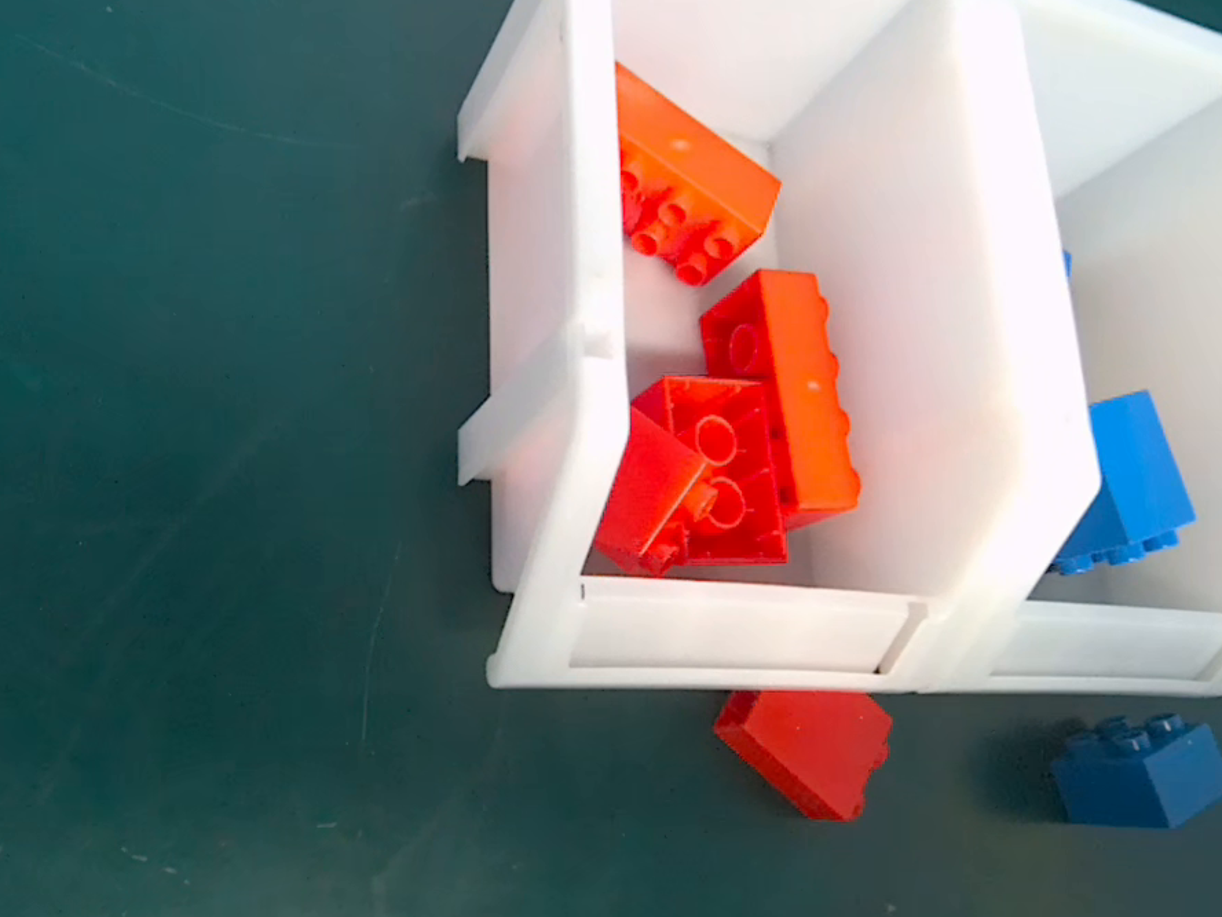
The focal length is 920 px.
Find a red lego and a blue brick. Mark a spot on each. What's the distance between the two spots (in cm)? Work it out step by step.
Red lego: pixel (811, 738), depth ≈ 24.2 cm
Blue brick: pixel (1141, 780), depth ≈ 26.0 cm
Gap across the image ≈ 10.1 cm
Depth gap = 26.0 − 24.2 = 1.8 cm
Straight-line distance = √(gap across the image² + depth gap²) = √(10.1² + 1.8²) = 10.3 cm
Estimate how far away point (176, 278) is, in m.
0.228
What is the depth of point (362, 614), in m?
0.225
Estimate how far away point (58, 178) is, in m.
0.224
